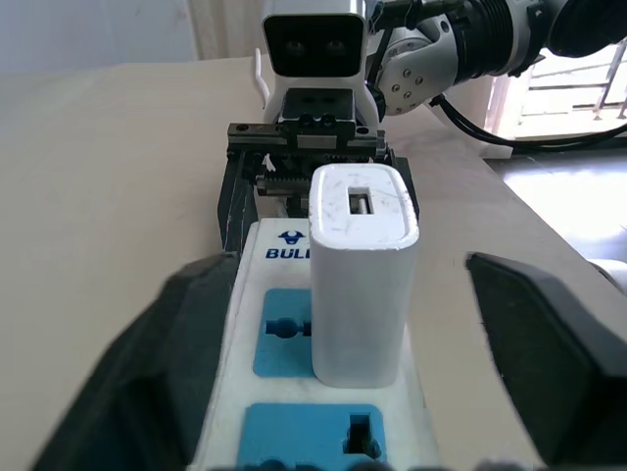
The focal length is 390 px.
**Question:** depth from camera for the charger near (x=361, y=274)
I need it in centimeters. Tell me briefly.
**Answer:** The charger near (x=361, y=274) has a depth from the camera of 8.1 cm.

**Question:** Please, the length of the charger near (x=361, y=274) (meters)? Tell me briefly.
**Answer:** The physical length of the charger near (x=361, y=274) comes to roughly 0.059 m.

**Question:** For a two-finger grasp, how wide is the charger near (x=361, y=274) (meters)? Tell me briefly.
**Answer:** The real width of the charger near (x=361, y=274) is roughly 0.021 m.

